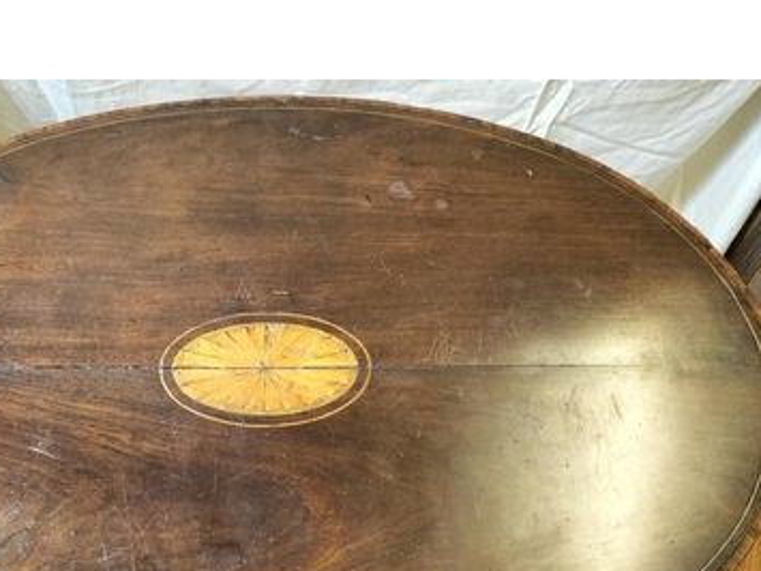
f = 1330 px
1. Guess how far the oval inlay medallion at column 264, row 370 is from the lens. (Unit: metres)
1.253 m.
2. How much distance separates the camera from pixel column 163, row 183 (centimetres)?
139.6 cm.
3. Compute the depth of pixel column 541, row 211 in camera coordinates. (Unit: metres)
1.369 m.
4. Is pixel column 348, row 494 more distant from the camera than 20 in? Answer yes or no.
Yes.
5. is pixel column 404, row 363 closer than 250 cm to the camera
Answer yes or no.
Yes.
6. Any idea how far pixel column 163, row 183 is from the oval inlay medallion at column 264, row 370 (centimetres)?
27.1 cm.
